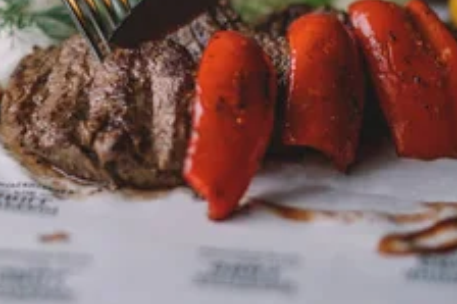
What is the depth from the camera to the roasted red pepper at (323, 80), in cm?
48.5
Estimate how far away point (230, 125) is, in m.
0.461
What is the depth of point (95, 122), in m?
0.480
